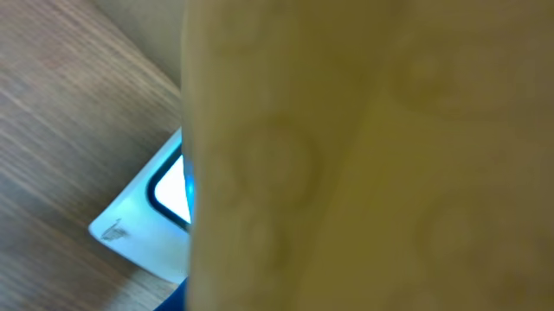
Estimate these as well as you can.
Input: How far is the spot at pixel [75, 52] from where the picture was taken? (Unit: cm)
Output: About 24.7 cm
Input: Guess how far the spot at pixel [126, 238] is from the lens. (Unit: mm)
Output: About 195 mm
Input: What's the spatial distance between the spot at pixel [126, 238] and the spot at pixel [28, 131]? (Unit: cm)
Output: About 11.0 cm
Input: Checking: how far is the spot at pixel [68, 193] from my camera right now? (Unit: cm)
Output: About 21.1 cm
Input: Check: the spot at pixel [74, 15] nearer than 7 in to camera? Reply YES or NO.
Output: NO
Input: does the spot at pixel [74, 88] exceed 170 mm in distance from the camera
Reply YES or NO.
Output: YES
